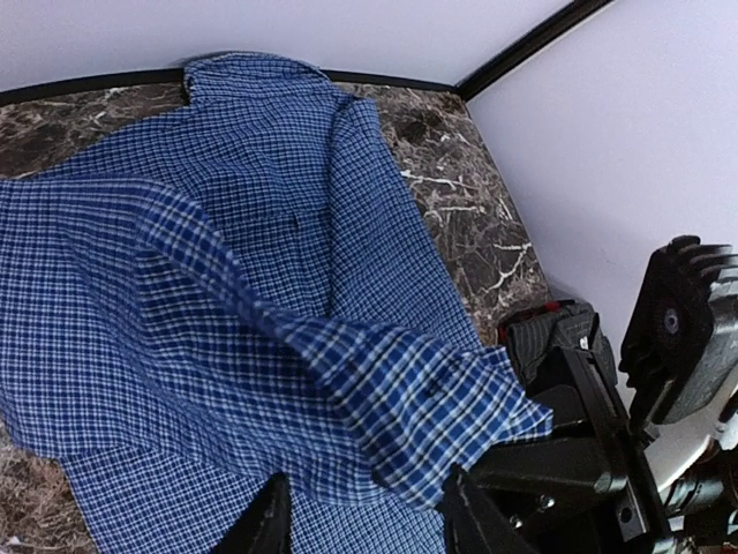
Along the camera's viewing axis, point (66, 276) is 205 mm out.
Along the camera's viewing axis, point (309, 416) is 136 mm out.
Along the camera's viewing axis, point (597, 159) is 567 mm out.
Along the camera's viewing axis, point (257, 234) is 337 mm out.
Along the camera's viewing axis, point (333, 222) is 381 mm out.
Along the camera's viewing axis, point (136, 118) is 306 mm out.
